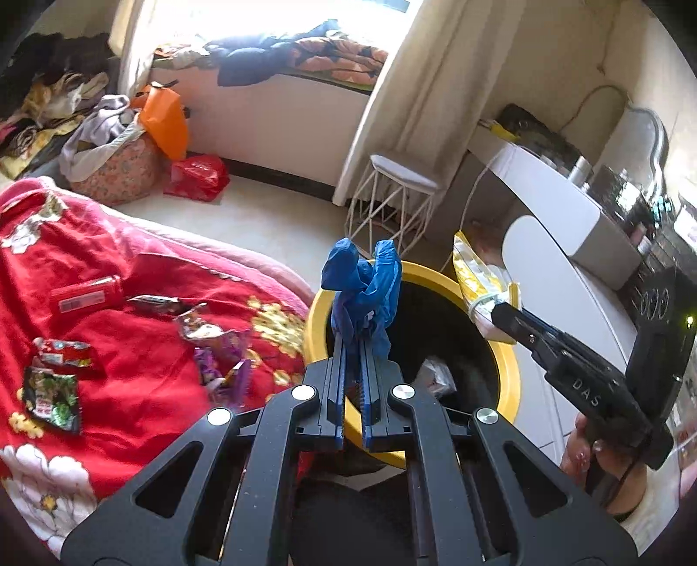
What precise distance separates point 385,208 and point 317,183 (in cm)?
41.3

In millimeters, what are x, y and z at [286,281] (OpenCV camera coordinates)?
(-79, 5, 337)

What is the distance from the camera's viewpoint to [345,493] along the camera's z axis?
19.2cm

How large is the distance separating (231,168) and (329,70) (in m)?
0.807

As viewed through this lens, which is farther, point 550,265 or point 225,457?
point 550,265

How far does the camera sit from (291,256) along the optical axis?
111.2 cm

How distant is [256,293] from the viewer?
281mm

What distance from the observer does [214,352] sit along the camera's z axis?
0.202m

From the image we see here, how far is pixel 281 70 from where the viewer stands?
1.001m

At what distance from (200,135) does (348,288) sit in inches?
65.71

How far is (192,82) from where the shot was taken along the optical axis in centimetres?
102.0

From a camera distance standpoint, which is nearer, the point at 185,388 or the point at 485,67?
the point at 185,388

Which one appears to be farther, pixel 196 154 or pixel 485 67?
pixel 196 154

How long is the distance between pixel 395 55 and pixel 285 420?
117.3cm

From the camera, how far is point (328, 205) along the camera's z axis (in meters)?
1.484

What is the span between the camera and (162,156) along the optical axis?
1.079 m

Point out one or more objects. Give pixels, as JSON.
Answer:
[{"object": "bed", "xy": [108, 348]}]

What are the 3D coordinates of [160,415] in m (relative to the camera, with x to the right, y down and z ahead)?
(-0.148, 0.108, 0.151)
